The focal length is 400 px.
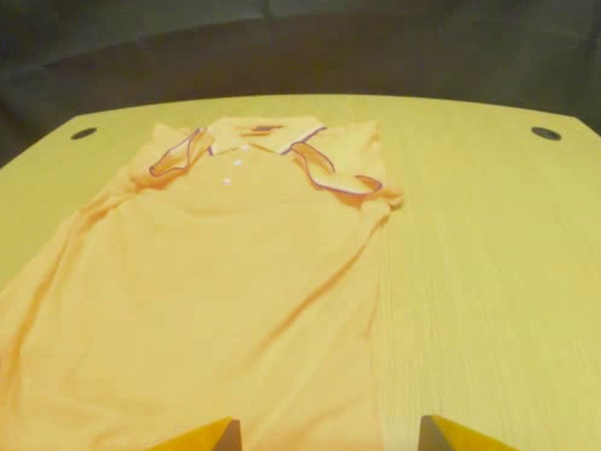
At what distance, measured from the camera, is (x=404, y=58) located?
647 mm

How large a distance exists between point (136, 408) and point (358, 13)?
2.423ft

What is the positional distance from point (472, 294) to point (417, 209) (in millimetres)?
122

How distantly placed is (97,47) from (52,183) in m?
0.451

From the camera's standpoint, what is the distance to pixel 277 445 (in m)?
0.177

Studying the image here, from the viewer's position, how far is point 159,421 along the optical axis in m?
0.191

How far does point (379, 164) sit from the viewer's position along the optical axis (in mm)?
420

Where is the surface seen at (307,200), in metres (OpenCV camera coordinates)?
(0.006, -0.028, 0.375)

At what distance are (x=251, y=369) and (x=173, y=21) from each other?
0.760 m

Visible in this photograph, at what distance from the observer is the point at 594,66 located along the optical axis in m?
0.541

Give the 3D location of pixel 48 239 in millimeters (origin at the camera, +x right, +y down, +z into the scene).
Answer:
(-275, 10, 356)

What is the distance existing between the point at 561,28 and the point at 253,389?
0.831 m

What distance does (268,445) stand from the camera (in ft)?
0.580

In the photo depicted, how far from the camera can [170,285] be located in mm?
287

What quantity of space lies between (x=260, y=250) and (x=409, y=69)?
54.9 cm

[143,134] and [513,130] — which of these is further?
[143,134]

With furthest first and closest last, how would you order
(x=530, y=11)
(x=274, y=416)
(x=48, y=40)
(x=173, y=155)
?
(x=48, y=40), (x=530, y=11), (x=173, y=155), (x=274, y=416)

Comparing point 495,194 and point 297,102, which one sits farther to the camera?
point 297,102

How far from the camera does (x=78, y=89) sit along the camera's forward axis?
756 millimetres

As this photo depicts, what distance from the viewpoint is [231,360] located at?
0.228 meters

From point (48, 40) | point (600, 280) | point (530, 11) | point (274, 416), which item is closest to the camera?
point (274, 416)

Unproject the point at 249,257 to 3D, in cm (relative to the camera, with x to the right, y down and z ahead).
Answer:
(-4.2, 2.9, 31.1)

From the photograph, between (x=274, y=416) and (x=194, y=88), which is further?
(x=194, y=88)
